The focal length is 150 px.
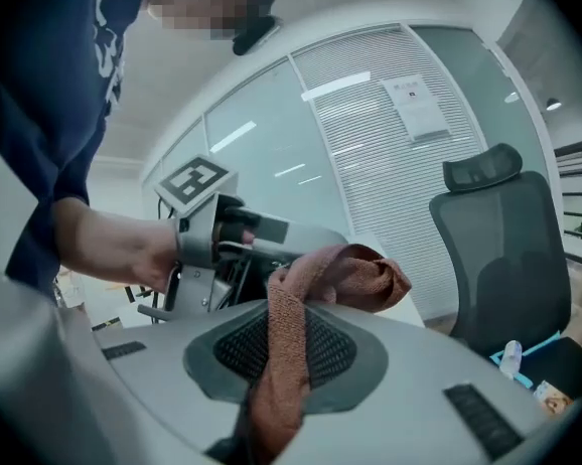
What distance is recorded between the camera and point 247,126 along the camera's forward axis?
3.701 ft

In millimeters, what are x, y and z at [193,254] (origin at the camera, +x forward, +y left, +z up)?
(111, 79, -18)

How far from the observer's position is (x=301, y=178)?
41.01 inches

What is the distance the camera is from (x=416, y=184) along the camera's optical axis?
77.2 centimetres

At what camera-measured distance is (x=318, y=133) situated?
93.8 centimetres

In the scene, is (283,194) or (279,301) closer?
(279,301)

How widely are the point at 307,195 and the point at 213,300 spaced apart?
1.004 meters

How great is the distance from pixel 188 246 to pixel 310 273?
9.7 centimetres

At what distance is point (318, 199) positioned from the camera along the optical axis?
1.023 m

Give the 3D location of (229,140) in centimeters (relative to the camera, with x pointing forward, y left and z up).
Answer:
(121.9, 57.2, 85.5)

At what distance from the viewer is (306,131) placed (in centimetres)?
96.5

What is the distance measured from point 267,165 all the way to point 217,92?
1.174m

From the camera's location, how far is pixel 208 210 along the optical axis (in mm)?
114

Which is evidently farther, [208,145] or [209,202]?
[208,145]

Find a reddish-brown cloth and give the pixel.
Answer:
(286, 362)

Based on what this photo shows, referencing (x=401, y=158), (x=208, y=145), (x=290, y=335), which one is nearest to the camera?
(x=290, y=335)

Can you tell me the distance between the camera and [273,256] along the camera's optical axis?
0.384 ft

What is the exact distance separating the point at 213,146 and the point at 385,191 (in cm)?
155.2
